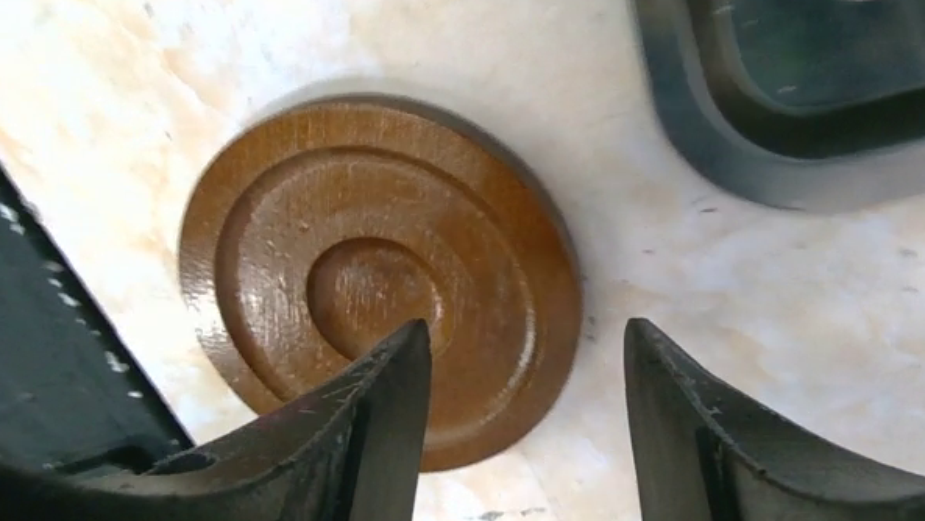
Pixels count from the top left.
[request] How far off is the brown coaster located at (372, 222) from the hand's fingertips?
[A] 5.3 cm
[B] 2.8 cm
[reply] [A]
